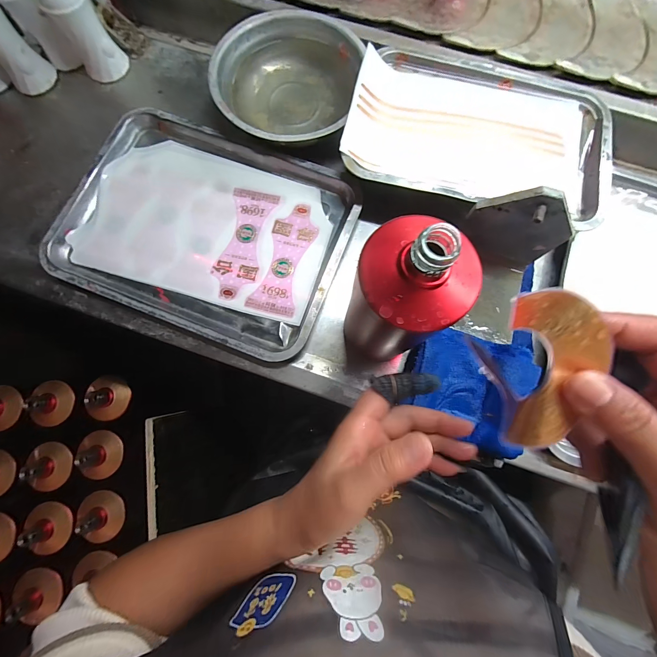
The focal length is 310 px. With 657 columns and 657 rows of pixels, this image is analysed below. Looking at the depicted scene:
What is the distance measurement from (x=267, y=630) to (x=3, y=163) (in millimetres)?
609

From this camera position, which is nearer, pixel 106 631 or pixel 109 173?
pixel 106 631

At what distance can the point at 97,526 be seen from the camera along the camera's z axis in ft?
1.631

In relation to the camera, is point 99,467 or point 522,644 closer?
point 522,644

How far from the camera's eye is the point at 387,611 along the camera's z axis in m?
0.192

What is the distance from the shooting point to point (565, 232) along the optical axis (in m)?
0.300

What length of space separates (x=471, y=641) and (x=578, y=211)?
1.351 ft

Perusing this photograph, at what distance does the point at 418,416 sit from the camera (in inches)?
9.34

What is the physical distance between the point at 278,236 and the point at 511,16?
46.6cm

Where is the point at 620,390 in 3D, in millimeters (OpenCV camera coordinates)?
(133, 28, 139)

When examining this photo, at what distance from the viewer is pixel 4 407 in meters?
0.543

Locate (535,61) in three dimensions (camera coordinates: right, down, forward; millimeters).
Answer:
(284, -366, 418)

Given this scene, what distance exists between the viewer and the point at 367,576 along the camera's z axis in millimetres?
214

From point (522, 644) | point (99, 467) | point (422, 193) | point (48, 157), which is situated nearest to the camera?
point (522, 644)

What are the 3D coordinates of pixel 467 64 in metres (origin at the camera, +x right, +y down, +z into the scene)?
(0.176, -0.333, 0.386)

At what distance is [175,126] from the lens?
40.6 centimetres

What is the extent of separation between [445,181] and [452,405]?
25.7cm

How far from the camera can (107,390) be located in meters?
0.538

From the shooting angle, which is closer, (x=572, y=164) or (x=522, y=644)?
(x=522, y=644)

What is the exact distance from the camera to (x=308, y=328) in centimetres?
35.5

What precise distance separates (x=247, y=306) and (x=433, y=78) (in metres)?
0.371

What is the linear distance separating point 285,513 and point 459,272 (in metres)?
0.200

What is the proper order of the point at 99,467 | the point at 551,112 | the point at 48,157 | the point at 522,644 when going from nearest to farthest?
1. the point at 522,644
2. the point at 551,112
3. the point at 48,157
4. the point at 99,467
